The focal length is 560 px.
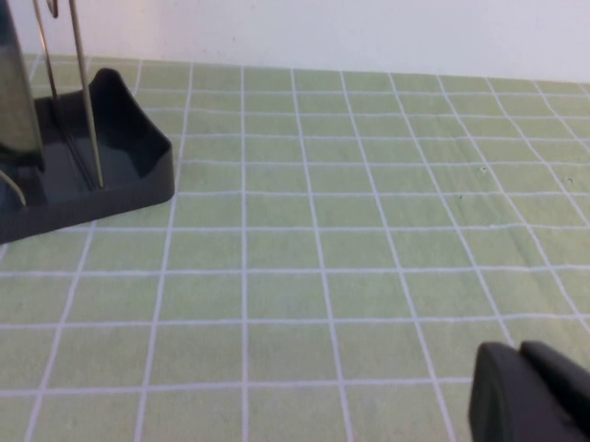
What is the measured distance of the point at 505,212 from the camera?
1.314 ft

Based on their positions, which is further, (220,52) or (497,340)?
(220,52)

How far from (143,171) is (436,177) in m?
0.218

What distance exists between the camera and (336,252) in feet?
1.171

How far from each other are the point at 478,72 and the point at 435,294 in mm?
316

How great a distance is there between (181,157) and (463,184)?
21.4cm

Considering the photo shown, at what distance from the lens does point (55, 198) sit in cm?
37.4

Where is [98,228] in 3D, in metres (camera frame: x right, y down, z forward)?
(-0.124, -0.003, 0.358)

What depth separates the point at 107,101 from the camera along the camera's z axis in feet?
1.456

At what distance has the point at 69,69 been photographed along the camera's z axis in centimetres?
51.1

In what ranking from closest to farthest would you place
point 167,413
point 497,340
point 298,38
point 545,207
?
point 167,413, point 497,340, point 545,207, point 298,38

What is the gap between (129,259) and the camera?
340mm

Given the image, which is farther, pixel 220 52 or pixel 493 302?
pixel 220 52

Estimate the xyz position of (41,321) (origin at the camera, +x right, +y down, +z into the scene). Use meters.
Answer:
(-0.134, 0.047, 0.300)

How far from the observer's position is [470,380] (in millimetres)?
291

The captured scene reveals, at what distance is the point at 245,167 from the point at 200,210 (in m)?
0.061

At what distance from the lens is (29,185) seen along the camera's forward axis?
382 mm

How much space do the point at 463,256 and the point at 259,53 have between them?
29.6 centimetres

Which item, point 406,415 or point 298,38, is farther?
point 298,38

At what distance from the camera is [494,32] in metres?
0.537

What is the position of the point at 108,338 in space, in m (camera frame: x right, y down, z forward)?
(-0.097, 0.055, 0.295)

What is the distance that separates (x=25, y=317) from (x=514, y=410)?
0.915ft

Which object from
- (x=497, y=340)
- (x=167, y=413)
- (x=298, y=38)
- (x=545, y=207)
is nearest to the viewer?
(x=167, y=413)
